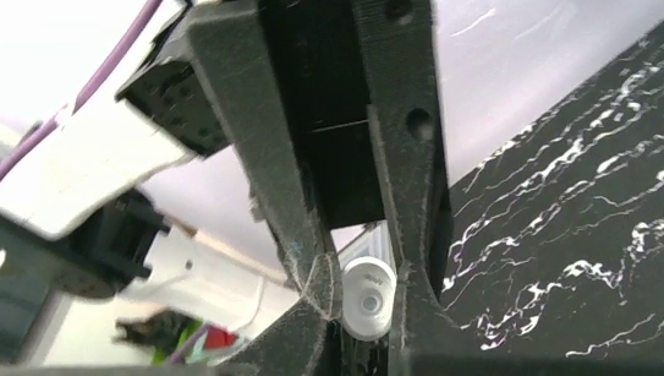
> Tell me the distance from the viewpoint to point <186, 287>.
19.6 inches
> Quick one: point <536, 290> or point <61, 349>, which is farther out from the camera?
point <61, 349>
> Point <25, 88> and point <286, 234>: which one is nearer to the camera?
point <286, 234>
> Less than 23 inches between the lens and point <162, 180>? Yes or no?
no
